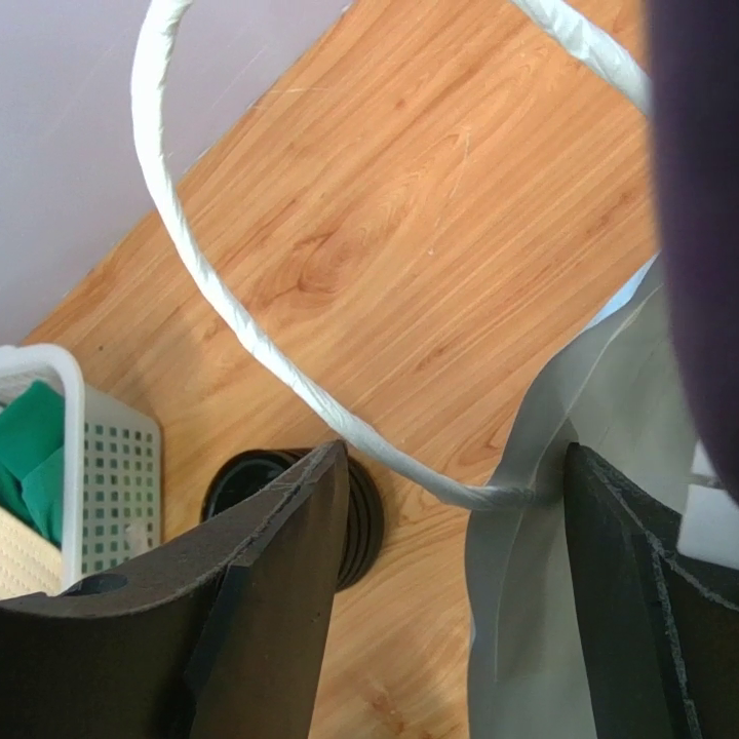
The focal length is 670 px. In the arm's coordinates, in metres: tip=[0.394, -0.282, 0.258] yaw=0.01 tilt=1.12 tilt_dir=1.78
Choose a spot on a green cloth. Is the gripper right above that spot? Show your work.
Green cloth: pixel (3, 458)
Where the gripper would land: (625, 494)
Error right in the image ≈ -0.329 m
Error up in the image ≈ 0.016 m
Image right, in the arm's axes = (cos(yaw), sin(yaw)) = (cos(0.01), sin(0.01)) = (1.000, 0.010)
Image up, in the arm's axes = (-sin(yaw), cos(yaw)) = (-0.010, 1.000)
Move = error right · image right + error up · image up = -0.329 · (1.000, 0.010) + 0.016 · (-0.010, 1.000) = (-0.329, 0.013) m
Goal = tip + move = (0.394, -0.282) + (-0.329, 0.013) = (0.065, -0.269) m
Distance to move = √((-0.329)² + 0.013²) = 0.329 m
Lined up (within 0.02 m)? 0.329 ≥ 0.02, so no
